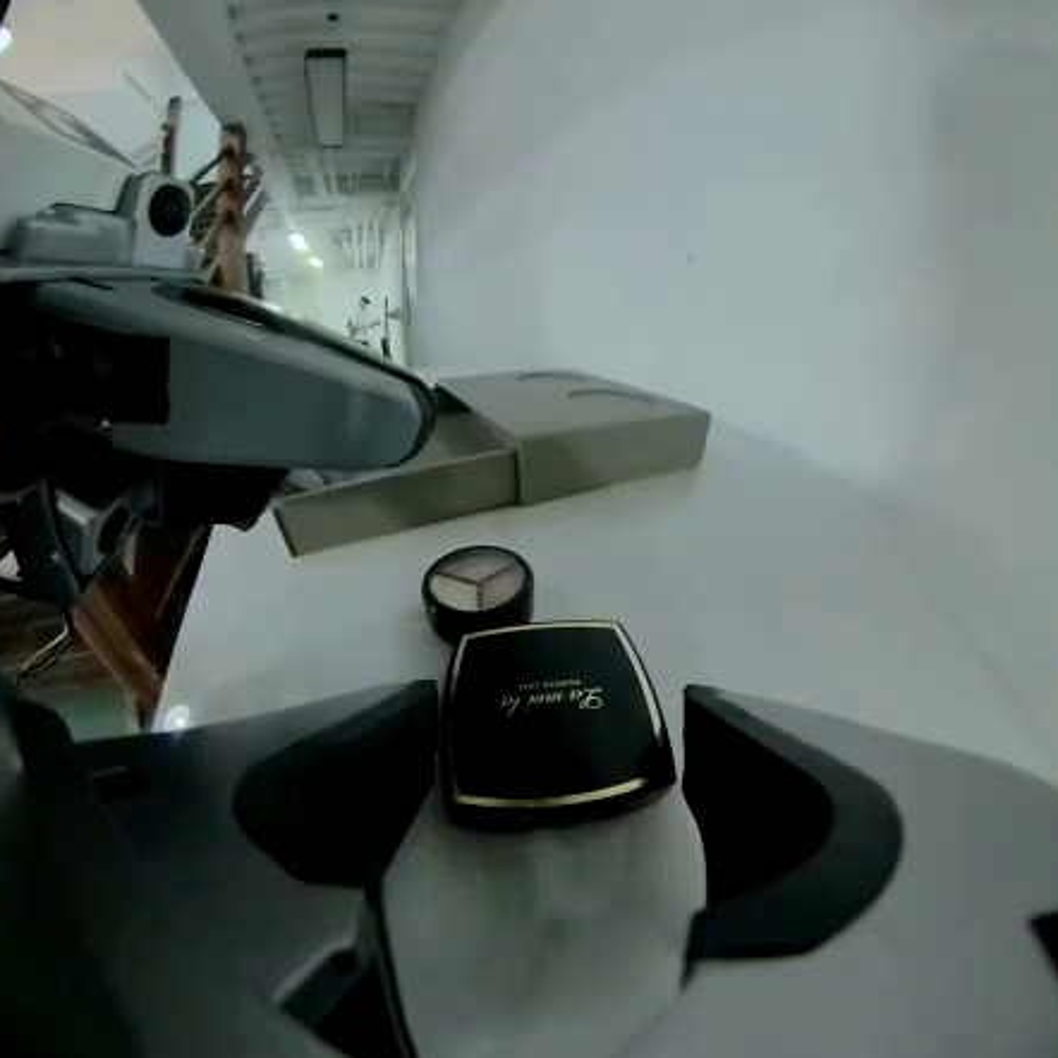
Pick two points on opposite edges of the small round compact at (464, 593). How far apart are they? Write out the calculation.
Real span ≈ 4.5 cm
Edges: (427, 606), (529, 572)
Span in pixels = √((529 - 427)² + (606 - 572)²) = 108 px
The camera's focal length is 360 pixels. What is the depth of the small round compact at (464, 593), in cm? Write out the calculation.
Depth = focal length × real span / span in pixels = 360 × 4.5 / 108 = 15.0 cm
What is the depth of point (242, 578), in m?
0.166
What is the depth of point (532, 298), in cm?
83.9
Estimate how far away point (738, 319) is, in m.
0.383
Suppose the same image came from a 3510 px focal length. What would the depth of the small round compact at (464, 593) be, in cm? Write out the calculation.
Depth = focal length × real span / span in pixels = 3510 × 4.5 / 108 = 146.2 cm
